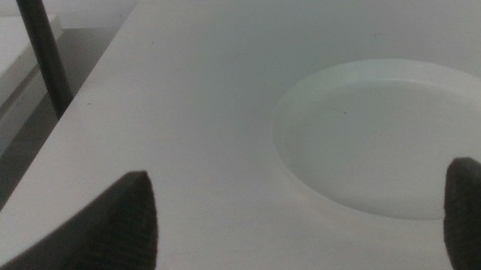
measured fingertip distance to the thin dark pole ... 15 in
